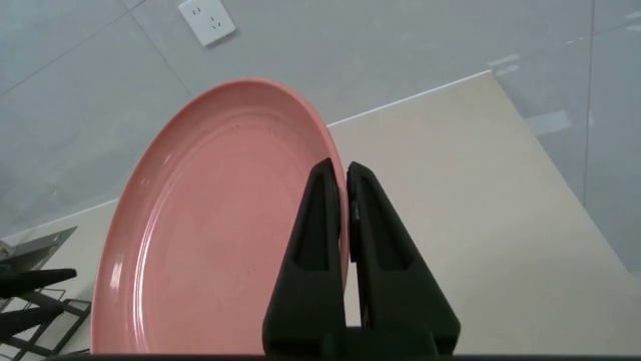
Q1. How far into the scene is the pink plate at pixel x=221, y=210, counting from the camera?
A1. ~16.3 cm.

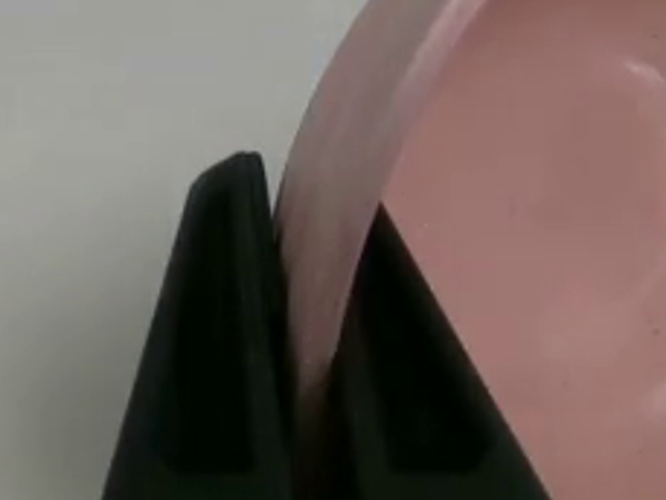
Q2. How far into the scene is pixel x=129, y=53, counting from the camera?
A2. ~43.8 cm.

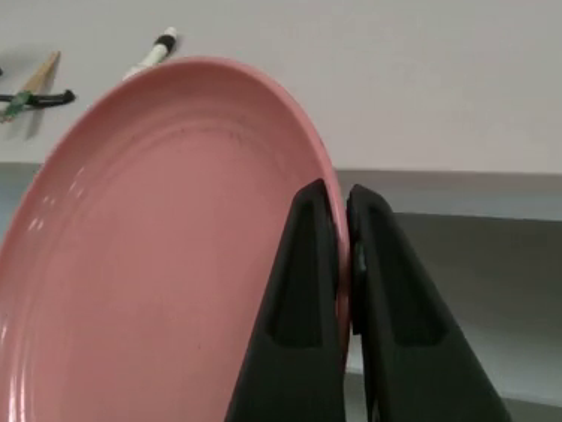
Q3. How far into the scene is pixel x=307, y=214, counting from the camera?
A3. ~10.8 cm.

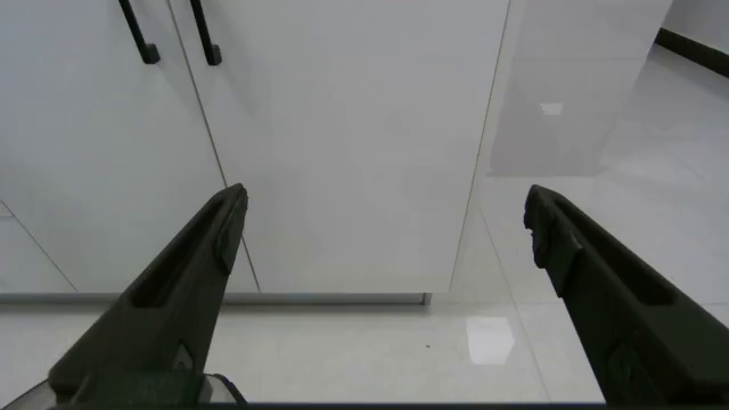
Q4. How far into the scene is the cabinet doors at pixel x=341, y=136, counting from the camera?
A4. ~51.2 cm.

